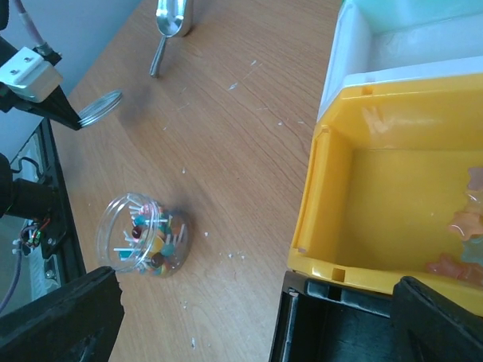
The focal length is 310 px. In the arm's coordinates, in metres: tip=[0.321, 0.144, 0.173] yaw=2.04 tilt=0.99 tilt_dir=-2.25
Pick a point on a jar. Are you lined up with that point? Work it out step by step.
Jar: pixel (143, 238)
Going straight down, the gripper lands at: (344, 303)
Error right in the image ≈ -0.208 m
Error up in the image ≈ 0.064 m
Image right, in the arm's axes = (cos(yaw), sin(yaw)) = (cos(2.04), sin(2.04)) = (-0.452, 0.892)
Image up, in the arm's axes = (-sin(yaw), cos(yaw)) = (-0.892, -0.452)
Move = error right × image right + error up × image up = -0.208 × (-0.452, 0.892) + 0.064 × (-0.892, -0.452) = (0.037, -0.214) m
Target = tip + move = (0.321, 0.144) + (0.037, -0.214) = (0.358, -0.070) m
Length of the move = √(0.037² + (-0.214)²) = 0.217 m
Lined up (within 0.02 m)? 0.217 ≥ 0.02, so no
